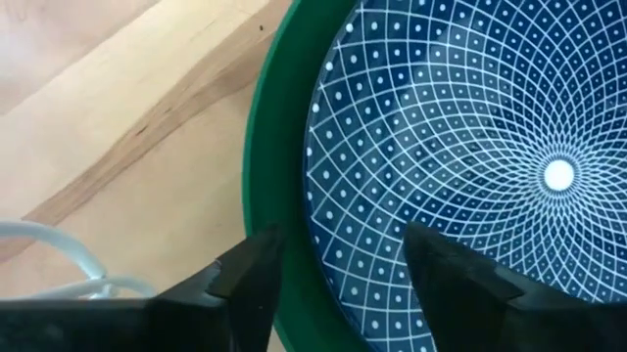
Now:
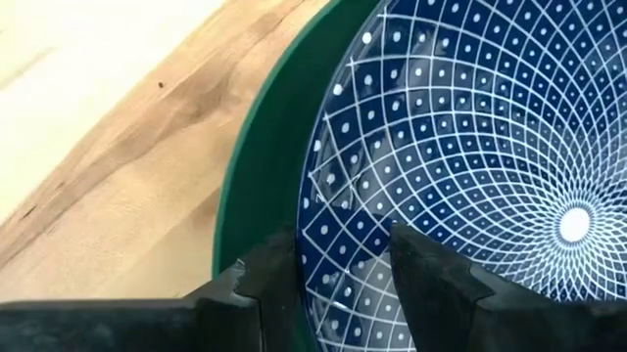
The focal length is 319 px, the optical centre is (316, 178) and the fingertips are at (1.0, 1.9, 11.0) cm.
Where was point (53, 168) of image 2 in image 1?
[164, 94]
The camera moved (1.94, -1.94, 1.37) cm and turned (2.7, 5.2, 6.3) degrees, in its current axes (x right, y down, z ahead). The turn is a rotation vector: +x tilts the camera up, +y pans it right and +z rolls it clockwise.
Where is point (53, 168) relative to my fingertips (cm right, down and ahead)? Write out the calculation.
Same point in image 1: (164, 94)
Lens distortion: small
With the camera's turn undone = (164, 94) rotated by (-2.7, -5.2, -6.3) degrees = (121, 125)
Disparity in x = 121 - 53 = 68 px
Pixels from centre = 121 - 316 = -195 px
Depth = (focal length × move right - pixels from centre × move ahead) / disparity = (319 × 1.94 - (-195) × 1.37) / 68 = (618.86 - (-267.15)) / 68 = 886.01 / 68 = 13.0 cm
Right of the camera ≈ -10.9 cm
Down from the camera ≈ -0.4 cm
From the fingertips = (right, down, depth) - fingertips = (-10.9, -0.4, 13.0) - (1.0, 1.9, 11.0) = (-11.9, -2.3, 2.0) cm
Between the fingers? no
